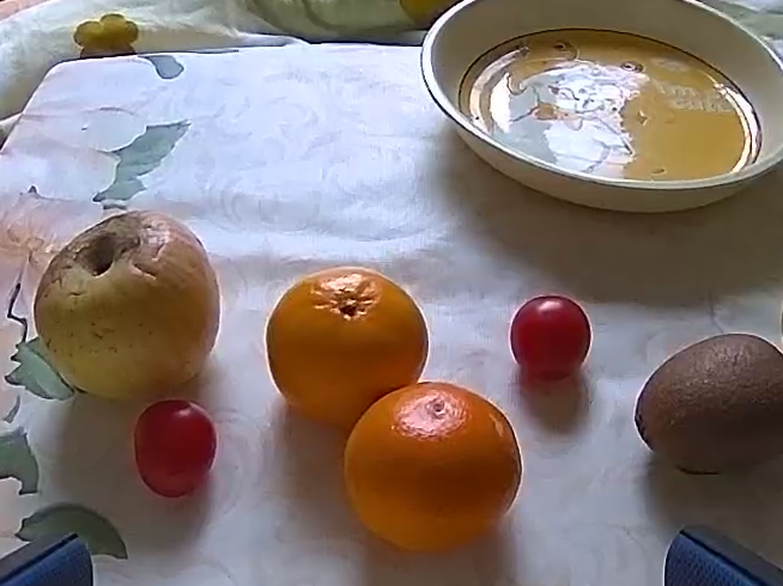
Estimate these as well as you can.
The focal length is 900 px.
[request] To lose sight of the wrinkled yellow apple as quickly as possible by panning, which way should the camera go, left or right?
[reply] Right.
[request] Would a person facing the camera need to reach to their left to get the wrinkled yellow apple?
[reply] No.
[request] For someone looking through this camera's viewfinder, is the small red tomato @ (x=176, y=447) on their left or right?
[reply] Left.
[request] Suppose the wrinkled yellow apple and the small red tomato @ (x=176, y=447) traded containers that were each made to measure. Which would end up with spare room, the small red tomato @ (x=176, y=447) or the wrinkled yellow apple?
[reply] The small red tomato.
